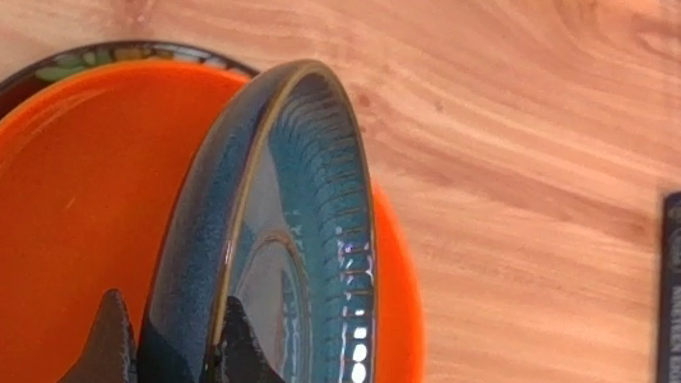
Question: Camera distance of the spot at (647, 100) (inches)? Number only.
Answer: 15.6

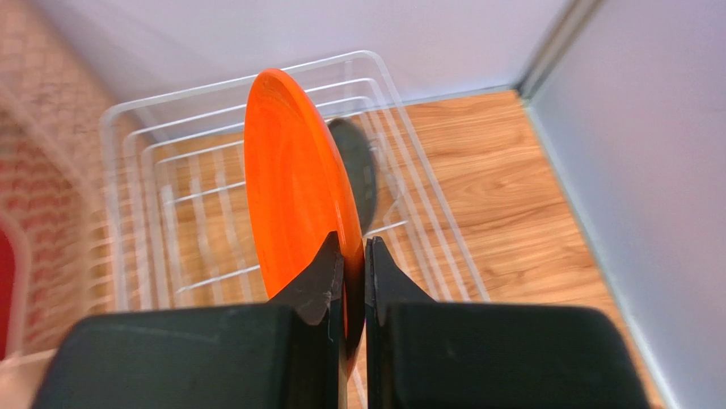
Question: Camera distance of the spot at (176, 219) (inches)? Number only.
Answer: 18.0

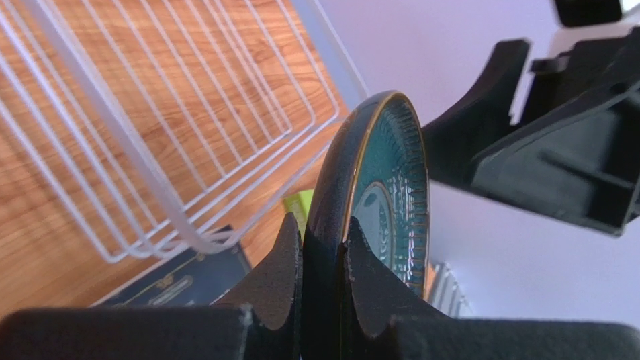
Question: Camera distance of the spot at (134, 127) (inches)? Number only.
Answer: 13.9

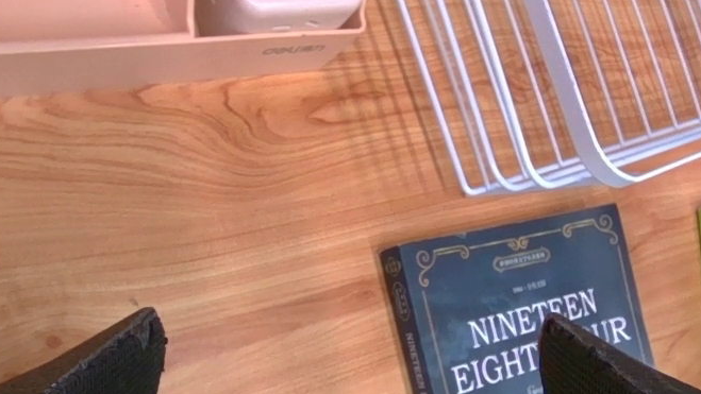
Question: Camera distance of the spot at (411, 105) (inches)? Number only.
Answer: 14.8

